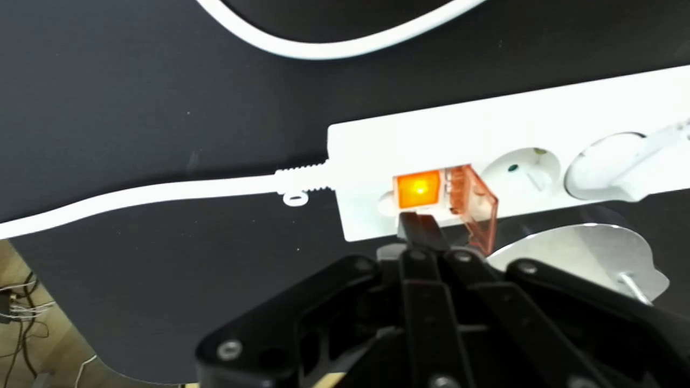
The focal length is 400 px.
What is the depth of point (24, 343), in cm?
159.4
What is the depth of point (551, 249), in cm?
25.4
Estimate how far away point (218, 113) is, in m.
0.193
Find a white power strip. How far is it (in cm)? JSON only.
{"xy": [485, 133], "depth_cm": 18.0}
